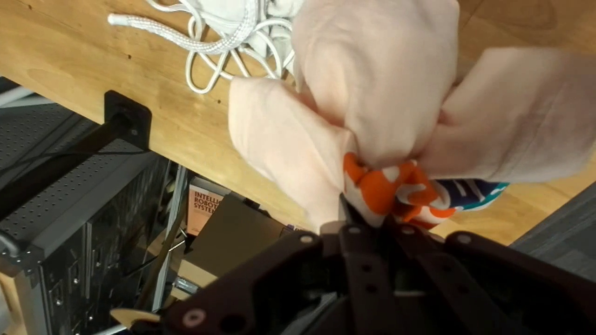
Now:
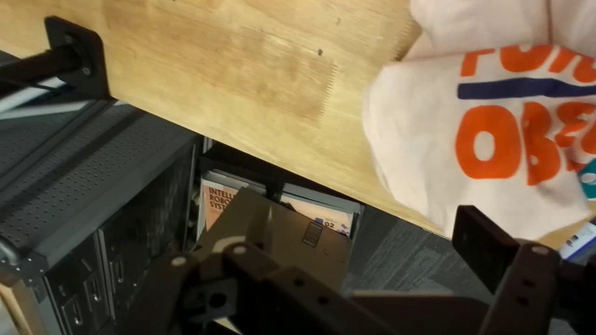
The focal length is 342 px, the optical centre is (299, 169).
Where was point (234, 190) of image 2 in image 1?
[219, 196]
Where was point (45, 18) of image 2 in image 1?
[105, 92]
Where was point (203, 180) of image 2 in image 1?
[190, 185]
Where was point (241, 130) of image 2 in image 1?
[254, 188]
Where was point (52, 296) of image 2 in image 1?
[43, 282]
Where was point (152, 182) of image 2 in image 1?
[135, 176]
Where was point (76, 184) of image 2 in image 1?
[65, 178]
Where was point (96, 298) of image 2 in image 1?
[76, 281]
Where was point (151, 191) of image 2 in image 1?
[132, 185]
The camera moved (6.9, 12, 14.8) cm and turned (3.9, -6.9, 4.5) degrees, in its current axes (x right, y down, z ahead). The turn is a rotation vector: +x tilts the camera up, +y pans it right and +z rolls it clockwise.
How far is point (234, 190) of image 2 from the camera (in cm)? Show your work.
Same point in image 1: (219, 196)
Lens distortion: small
Corrected for the turn = (219, 196) rotated by (-3.9, 6.9, -4.5) degrees = (264, 223)
Shift in y = 223 - 190 = 33 px
Pixels from centre = 223 - 169 = 54 px
Depth = (focal length × move down - pixels from centre × move ahead) / shift = (342 × 12 - 54 × 14.8) / 33 = (4104 - 799.2) / 33 = 3304.8 / 33 = 100.1 cm
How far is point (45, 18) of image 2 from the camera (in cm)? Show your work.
Same point in image 1: (105, 92)
Lens distortion: small
Corrected for the turn = (105, 92) rotated by (-3.9, 6.9, -4.5) degrees = (154, 133)
Shift in y = 133 - 18 = 115 px
Pixels from centre = 133 - 169 = -36 px
Depth = (focal length × move down - pixels from centre × move ahead) / shift = (342 × 12 - (-36) × 14.8) / 115 = (4104 - (-532.8)) / 115 = 4636.8 / 115 = 40.3 cm
